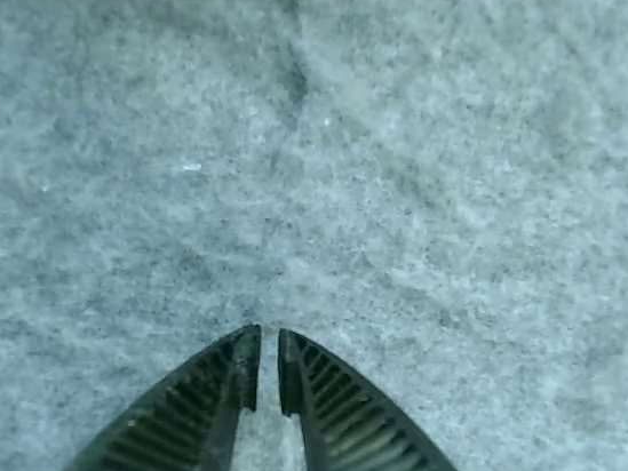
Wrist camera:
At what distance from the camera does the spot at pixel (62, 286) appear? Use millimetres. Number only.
127

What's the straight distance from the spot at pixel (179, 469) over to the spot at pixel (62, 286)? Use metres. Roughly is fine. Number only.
0.07

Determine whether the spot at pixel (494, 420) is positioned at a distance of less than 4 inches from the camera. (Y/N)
N.

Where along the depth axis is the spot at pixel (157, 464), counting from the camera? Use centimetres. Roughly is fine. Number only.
8

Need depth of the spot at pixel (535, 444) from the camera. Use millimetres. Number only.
136

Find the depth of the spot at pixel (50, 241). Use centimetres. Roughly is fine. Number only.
13

